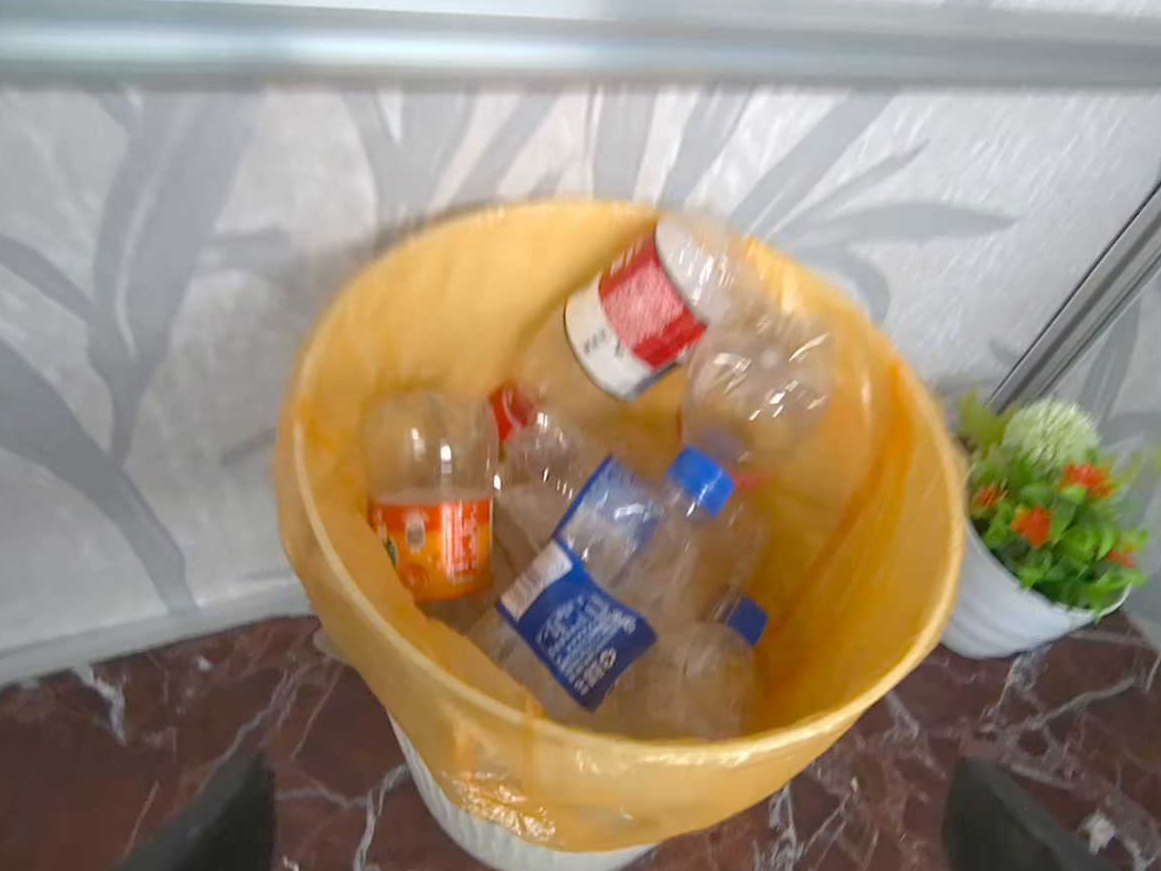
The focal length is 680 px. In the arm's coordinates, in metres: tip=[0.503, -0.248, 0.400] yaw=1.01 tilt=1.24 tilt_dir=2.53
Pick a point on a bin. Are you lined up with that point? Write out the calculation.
Bin: at (434, 320)
Spot straight below the gripper: below the picture
Error right in the picture ≈ -0.067 m
Error up in the picture ≈ 0.245 m
Picture right, in the arm's axes = (cos(yaw), sin(yaw)) = (cos(1.01), sin(1.01)) = (0.532, 0.847)
Picture up, in the arm's axes = (-sin(yaw), cos(yaw)) = (-0.847, 0.532)
Move = error right × picture right + error up × picture up = -0.067 × (0.532, 0.847) + 0.245 × (-0.847, 0.532) = (-0.243, 0.074) m
Goal = tip + move = (0.503, -0.248) + (-0.243, 0.074) = (0.260, -0.174) m
Distance to move = √((-0.243)² + 0.074²) = 0.254 m
Lined up (within 0.02 m)? 0.254 ≥ 0.02, so no
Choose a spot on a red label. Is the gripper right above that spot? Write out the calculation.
Red label: at (655, 324)
Spot straight below the gripper: below the picture
Error right in the picture ≈ 0.042 m
Error up in the picture ≈ 0.232 m
Picture right, in the arm's axes = (cos(yaw), sin(yaw)) = (cos(1.01), sin(1.01)) = (0.532, 0.847)
Picture up, in the arm's axes = (-sin(yaw), cos(yaw)) = (-0.847, 0.532)
Move = error right × picture right + error up × picture up = 0.042 × (0.532, 0.847) + 0.232 × (-0.847, 0.532) = (-0.174, 0.159) m
Goal = tip + move = (0.503, -0.248) + (-0.174, 0.159) = (0.329, -0.089) m
Distance to move = √((-0.174)² + 0.159²) = 0.236 m
Lined up (within 0.02 m)? 0.236 ≥ 0.02, so no
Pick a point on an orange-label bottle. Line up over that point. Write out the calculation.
Orange-label bottle: at (434, 537)
Spot straight below the gripper: below the picture
Error right in the picture ≈ -0.051 m
Error up in the picture ≈ 0.151 m
Picture right, in the arm's axes = (cos(yaw), sin(yaw)) = (cos(1.01), sin(1.01)) = (0.532, 0.847)
Picture up, in the arm's axes = (-sin(yaw), cos(yaw)) = (-0.847, 0.532)
Move = error right × picture right + error up × picture up = -0.051 × (0.532, 0.847) + 0.151 × (-0.847, 0.532) = (-0.155, 0.037) m
Goal = tip + move = (0.503, -0.248) + (-0.155, 0.037) = (0.348, -0.211) m
Distance to move = √((-0.155)² + 0.037²) = 0.159 m
Lined up before moving (within 0.02 m)? 0.159 ≥ 0.02, so no
